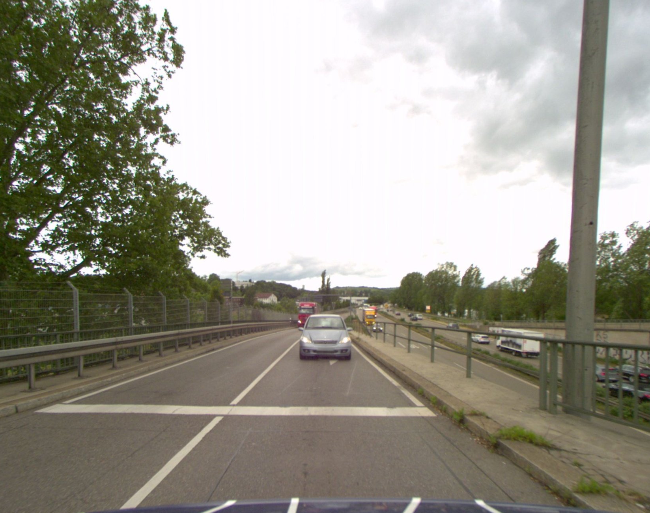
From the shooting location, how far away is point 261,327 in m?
29.6

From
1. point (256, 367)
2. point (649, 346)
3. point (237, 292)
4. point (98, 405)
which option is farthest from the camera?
point (649, 346)

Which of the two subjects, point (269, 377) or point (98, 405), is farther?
point (269, 377)

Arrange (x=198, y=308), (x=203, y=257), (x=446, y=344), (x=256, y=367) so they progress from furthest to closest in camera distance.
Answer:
(x=446, y=344), (x=203, y=257), (x=198, y=308), (x=256, y=367)

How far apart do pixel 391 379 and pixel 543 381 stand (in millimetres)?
4050

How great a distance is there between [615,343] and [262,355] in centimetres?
4820

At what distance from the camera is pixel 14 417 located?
490 centimetres

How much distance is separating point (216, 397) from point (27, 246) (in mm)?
9721

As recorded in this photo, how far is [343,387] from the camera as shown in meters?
7.53

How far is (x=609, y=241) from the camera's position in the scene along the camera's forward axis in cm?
6458

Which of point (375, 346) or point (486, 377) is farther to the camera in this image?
point (486, 377)

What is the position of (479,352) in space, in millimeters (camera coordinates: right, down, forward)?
(19641, 12583, 46902)

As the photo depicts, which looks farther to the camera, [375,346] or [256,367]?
[375,346]

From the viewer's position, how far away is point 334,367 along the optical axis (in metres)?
10.5

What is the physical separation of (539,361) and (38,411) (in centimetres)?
791

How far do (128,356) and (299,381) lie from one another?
19.2ft

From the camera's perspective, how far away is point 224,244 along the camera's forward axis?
68.7ft

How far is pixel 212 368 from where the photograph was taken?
1027cm

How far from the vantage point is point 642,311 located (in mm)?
61101

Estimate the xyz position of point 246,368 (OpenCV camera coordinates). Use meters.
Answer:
(-2.43, 3.40, 10.34)

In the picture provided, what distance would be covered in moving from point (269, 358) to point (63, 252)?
8.72 m

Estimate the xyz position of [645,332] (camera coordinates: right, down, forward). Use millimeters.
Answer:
(34053, 8438, 40834)

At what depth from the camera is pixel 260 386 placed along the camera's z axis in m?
7.85
